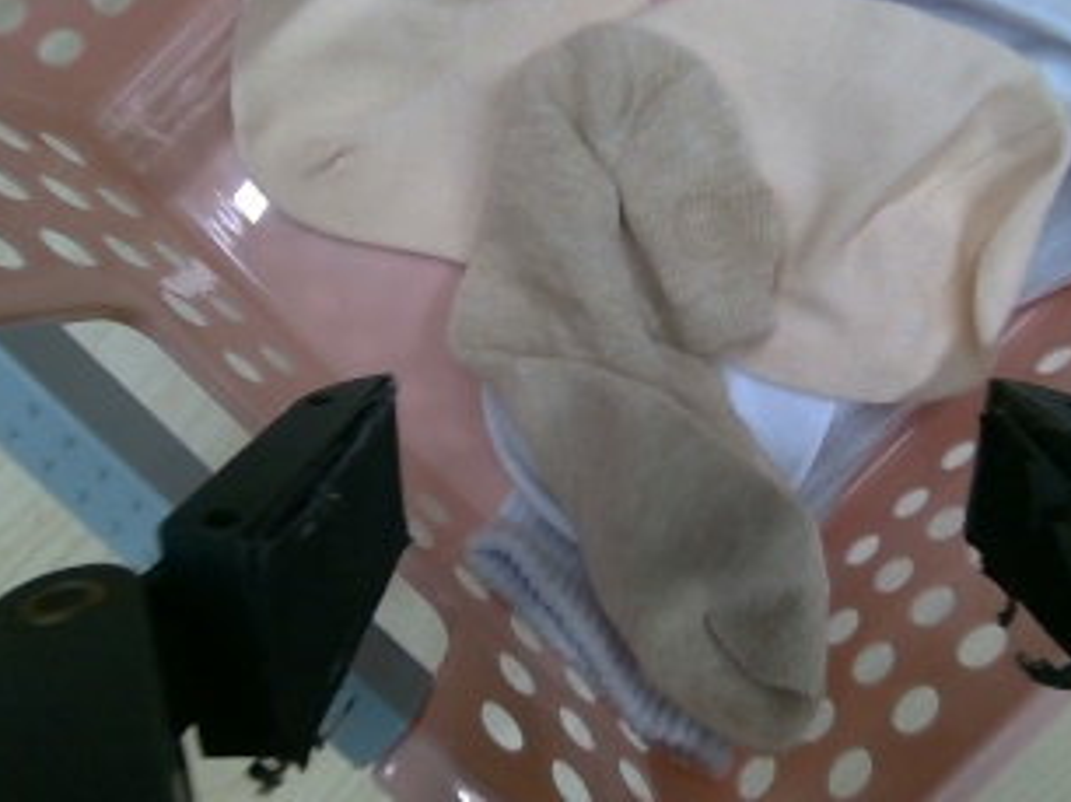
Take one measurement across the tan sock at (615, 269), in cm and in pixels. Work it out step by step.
Real size ≈ 13.1 cm
Edge pixels: (586, 31), (668, 695)
Size in pixels = sqrt((668 - 586)^2 + (695 - 31)^2) = 669 px
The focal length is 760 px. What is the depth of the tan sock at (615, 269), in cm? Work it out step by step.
Distance = focal length * real size / size in pixels = 760 * 13.1 / 669 = 14.9 cm
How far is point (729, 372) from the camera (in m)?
0.174
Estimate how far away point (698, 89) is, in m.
0.155
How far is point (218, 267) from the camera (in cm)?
17.1
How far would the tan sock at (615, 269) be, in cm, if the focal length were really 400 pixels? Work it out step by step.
Distance = focal length * real size / size in pixels = 400 * 13.1 / 669 = 7.8 cm
